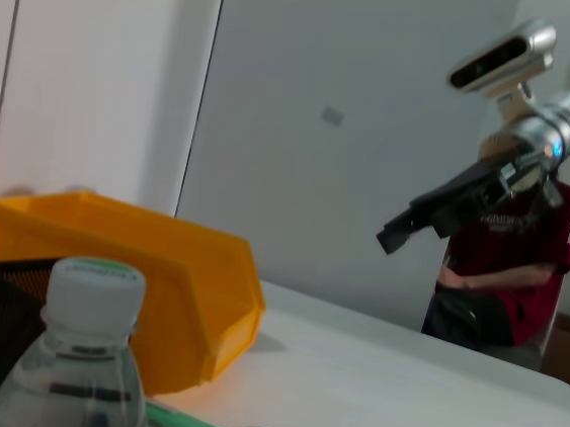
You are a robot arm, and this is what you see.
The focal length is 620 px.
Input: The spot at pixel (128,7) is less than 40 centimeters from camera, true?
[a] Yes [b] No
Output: b
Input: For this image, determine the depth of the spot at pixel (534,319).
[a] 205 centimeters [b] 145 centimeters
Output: a
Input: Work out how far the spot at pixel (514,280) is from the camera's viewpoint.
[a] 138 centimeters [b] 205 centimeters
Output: b
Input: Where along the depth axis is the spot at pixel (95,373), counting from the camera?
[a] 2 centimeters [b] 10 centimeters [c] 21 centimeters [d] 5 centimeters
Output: c
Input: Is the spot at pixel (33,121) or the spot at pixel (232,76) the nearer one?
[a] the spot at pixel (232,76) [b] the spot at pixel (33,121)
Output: b
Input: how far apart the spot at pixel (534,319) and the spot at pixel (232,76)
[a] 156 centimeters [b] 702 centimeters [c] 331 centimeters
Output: a
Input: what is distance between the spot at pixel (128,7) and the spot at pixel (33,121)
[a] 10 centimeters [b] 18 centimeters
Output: b
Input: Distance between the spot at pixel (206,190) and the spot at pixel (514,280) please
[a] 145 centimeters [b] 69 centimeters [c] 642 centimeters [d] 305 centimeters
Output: a
